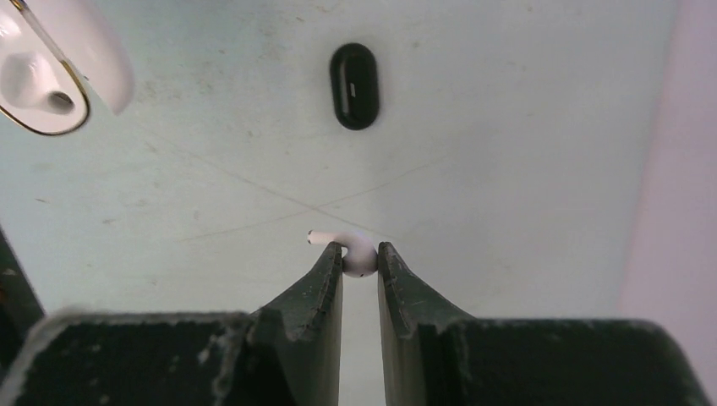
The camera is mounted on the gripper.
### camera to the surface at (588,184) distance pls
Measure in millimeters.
481 millimetres

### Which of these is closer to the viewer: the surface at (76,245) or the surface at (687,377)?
the surface at (687,377)

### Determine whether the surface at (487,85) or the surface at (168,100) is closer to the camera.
the surface at (168,100)

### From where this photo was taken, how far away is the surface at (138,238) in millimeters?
270 millimetres

